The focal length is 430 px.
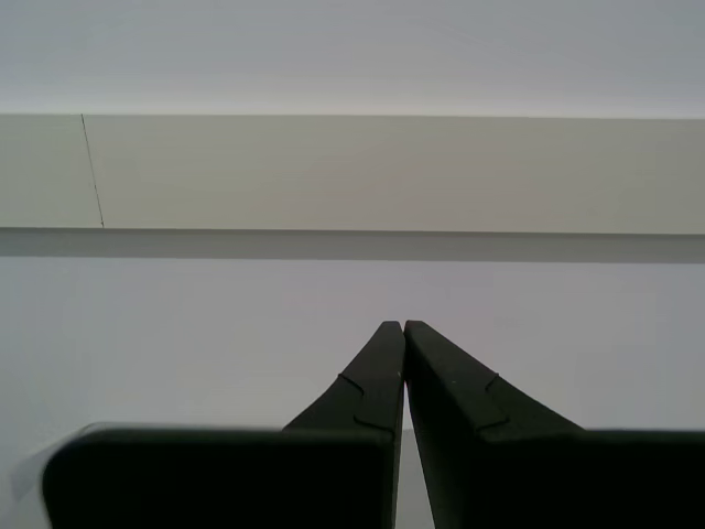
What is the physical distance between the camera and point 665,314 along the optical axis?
508mm

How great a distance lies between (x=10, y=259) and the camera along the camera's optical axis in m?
0.481

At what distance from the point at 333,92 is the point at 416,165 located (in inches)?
4.25

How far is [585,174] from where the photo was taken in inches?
17.00

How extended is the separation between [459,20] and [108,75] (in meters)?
0.338

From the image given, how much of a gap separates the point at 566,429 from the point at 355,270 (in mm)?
438

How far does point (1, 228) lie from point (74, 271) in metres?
0.084

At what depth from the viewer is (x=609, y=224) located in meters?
0.453

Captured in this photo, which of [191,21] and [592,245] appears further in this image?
[592,245]

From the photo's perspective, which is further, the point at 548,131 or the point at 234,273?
the point at 234,273

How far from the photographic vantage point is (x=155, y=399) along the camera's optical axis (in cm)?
53.1

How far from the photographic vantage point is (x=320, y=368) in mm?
525

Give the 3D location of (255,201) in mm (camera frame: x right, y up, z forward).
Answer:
(-108, 69, 441)

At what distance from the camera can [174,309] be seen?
501mm

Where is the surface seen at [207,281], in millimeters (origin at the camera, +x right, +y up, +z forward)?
(-175, -15, 493)

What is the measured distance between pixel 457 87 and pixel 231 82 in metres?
0.218

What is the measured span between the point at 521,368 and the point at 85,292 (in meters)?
0.523

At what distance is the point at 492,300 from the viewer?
50.2cm

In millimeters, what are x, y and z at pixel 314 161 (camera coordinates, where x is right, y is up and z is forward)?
(-46, 105, 425)

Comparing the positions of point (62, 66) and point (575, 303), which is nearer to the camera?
point (62, 66)

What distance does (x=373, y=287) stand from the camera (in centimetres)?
49.8
